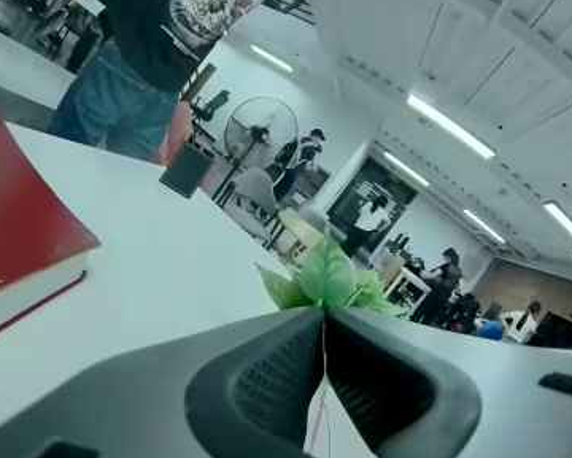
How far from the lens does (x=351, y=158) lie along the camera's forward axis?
13.210ft

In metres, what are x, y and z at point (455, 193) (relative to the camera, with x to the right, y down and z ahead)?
(3.127, -0.581, 3.761)

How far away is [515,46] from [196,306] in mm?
2430

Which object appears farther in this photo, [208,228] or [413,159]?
[413,159]

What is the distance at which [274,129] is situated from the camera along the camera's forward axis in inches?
99.68

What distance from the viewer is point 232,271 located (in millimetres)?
472

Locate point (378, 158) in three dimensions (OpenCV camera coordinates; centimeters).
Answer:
(176.1, -132.8, 419.6)

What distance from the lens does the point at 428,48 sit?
1.895 m

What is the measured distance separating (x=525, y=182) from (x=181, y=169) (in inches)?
173.84

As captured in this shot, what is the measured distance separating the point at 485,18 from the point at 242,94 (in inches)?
169.39

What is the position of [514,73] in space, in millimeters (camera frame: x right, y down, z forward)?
(2134, -1401, 1348)

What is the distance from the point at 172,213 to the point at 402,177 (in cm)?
447.2

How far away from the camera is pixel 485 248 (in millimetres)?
3843

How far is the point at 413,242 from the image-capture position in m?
4.206

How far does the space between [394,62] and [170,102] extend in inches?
124.68

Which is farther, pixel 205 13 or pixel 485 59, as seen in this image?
pixel 485 59

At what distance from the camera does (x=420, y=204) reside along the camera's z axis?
4.100 meters

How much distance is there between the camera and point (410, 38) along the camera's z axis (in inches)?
76.62

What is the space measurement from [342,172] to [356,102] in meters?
1.344

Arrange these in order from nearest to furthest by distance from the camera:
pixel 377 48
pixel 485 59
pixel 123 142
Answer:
pixel 123 142
pixel 485 59
pixel 377 48

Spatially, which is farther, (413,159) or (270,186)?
(413,159)

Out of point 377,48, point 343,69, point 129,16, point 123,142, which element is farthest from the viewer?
point 343,69

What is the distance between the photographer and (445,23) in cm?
143.5
